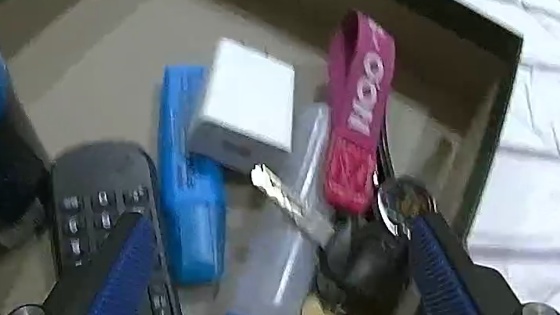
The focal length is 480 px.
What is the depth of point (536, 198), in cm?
22.6
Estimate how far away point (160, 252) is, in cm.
16.9
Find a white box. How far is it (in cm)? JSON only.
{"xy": [245, 108], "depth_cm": 18.9}
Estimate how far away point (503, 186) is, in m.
0.229
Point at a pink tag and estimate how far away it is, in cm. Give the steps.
Position in the image: (358, 103)
Opposite edges: (328, 111), (385, 116)
Size in pixels = sqrt((385 - 328)^2 + (116 - 111)^2) = 57 px
Physical size ≈ 2.5 cm
Distance from the camera = focal length * physical size / size in pixels = 480 * 2.5 / 57 = 21.1 cm
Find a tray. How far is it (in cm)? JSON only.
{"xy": [483, 142], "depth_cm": 19.2}
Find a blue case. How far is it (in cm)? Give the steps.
Position in the image: (187, 173)
Opposite edges: (159, 176), (223, 173)
Size in pixels = sqrt((223 - 159)^2 + (176 - 173)^2) = 64 px
Physical size ≈ 2.6 cm
Distance from the camera = focal length * physical size / size in pixels = 480 * 2.6 / 64 = 19.5 cm
